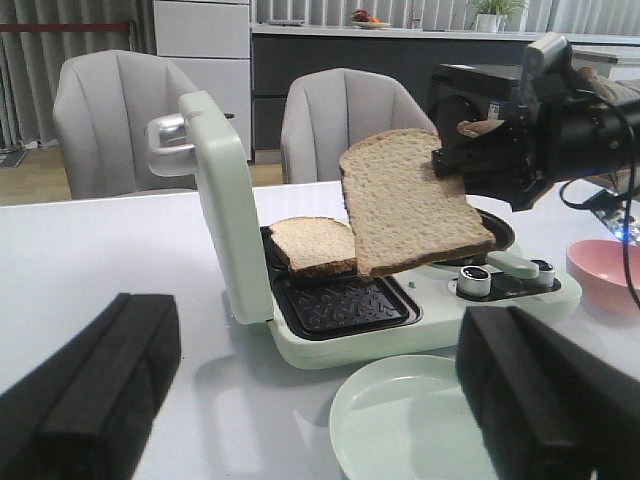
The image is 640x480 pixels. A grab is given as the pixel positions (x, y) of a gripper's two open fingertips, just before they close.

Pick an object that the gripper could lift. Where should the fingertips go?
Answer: [[447, 281], [500, 293]]

